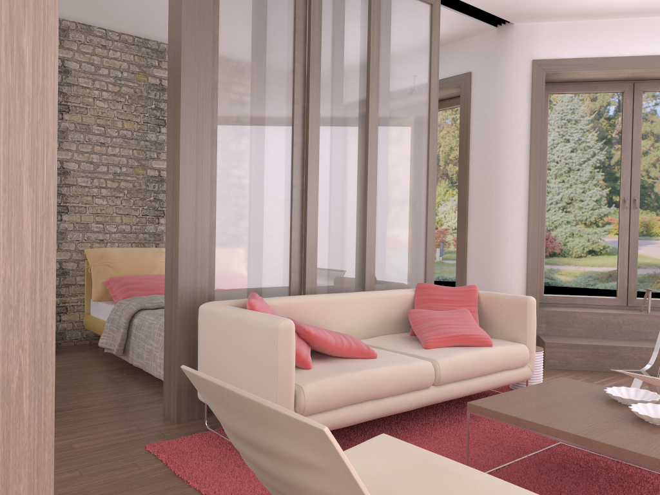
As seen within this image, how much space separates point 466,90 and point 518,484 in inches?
169

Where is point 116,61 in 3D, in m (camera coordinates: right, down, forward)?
(-2.23, -1.94, 5.96)

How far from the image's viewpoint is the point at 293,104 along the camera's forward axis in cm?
406

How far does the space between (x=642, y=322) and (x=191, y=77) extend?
455 cm

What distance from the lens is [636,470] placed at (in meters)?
2.86

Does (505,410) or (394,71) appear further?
(394,71)

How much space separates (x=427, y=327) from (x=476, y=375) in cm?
46

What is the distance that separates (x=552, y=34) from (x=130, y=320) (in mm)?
4662

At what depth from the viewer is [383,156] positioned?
14.8 feet

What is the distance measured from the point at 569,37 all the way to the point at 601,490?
4.32m

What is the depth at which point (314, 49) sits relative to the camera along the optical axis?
4.10 metres

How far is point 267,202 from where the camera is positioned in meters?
3.95

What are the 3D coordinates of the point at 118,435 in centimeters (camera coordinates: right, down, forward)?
(-120, 106, 324)

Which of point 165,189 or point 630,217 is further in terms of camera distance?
point 165,189

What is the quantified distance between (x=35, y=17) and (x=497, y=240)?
18.1ft

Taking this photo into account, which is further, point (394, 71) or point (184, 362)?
point (394, 71)

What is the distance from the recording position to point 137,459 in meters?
2.90

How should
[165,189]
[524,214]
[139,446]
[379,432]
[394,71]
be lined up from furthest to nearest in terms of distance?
[165,189] → [524,214] → [394,71] → [379,432] → [139,446]

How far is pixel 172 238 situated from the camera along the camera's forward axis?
11.5 ft

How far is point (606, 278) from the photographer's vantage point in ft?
18.9

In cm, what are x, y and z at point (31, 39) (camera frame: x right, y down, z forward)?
(-26, -18, 49)

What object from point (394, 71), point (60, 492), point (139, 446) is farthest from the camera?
point (394, 71)

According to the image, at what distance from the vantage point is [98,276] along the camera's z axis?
5649 millimetres
